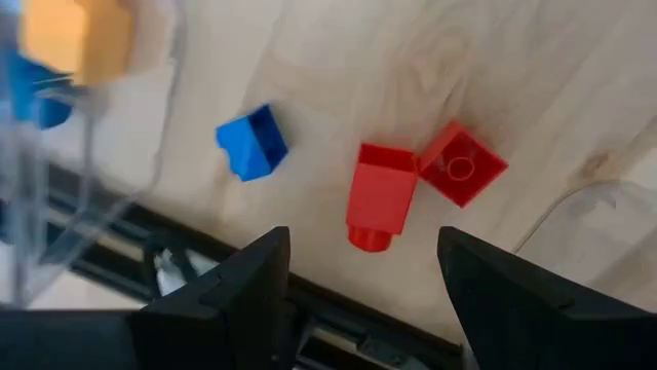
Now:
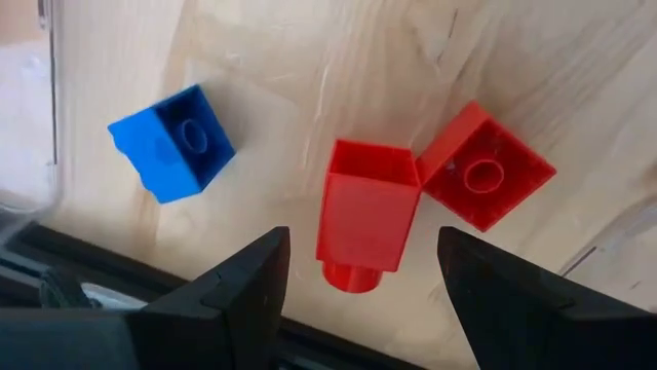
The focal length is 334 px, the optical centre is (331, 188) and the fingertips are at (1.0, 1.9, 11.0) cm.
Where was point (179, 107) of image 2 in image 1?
[258, 117]
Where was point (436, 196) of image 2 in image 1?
[429, 181]
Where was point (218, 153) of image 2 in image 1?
[278, 150]
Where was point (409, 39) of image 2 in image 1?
[412, 77]
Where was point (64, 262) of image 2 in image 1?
[158, 229]
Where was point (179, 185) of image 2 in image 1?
[257, 168]
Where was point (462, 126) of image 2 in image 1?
[445, 135]
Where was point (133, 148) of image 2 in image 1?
[231, 143]
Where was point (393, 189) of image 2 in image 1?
[399, 174]
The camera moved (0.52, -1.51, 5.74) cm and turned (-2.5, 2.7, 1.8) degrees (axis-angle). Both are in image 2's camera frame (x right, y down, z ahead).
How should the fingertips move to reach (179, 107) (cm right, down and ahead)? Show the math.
In image 1: (258, 117)
Lens distortion: small
Without the rotation = (258, 117) rotated by (2.5, -2.7, -1.8) degrees = (238, 103)
Parallax in x = 238 - 179 = 59 px
Pixels from centre = 238 - 331 = -93 px
Depth = (focal length · move right - pixels from centre · move ahead) / parallax = (334 · 0.52 - (-93) · 5.74) / 59 = (173.68 - (-533.82)) / 59 = 707.5 / 59 = 12.0 cm
Right of the camera = (x - centre x) · depth / focal length = (179 - 331) · 12.0 / 334 = -5.5 cm
Down from the camera = (y - centre y) · depth / focal length = (107 - 188) · 12.0 / 334 = -2.9 cm
Offset = (right, down, depth) - fingertips = (-5.5, -2.9, 12.0) - (1.0, 1.9, 11.0) = (-6.5, -4.8, 1.0) cm
Would the fingertips close on that exact spot? no
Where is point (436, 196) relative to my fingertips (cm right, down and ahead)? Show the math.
In image 1: (429, 181)
Lens distortion: small
Without the rotation = (429, 181) rotated by (2.5, -2.7, -1.8) degrees = (412, 164)
Parallax in y = 164 - 196 = -32 px
Pixels from centre = 164 - 188 = -24 px
Depth = (focal length · move down - pixels from centre · move ahead) / parallax = (334 · (-1.51) - (-24) · 5.74) / (-32) = (-504.34 - (-137.76)) / (-32) = -366.58 / (-32) = 11.5 cm
Right of the camera = (x - centre x) · depth / focal length = (436 - 331) · 11.5 / 334 = 3.6 cm
Down from the camera = (y - centre y) · depth / focal length = (196 - 188) · 11.5 / 334 = 0.3 cm
Offset = (right, down, depth) - fingertips = (3.6, 0.3, 11.5) - (1.0, 1.9, 11.0) = (2.6, -1.6, 0.5) cm
Would the fingertips close on that exact spot? maybe
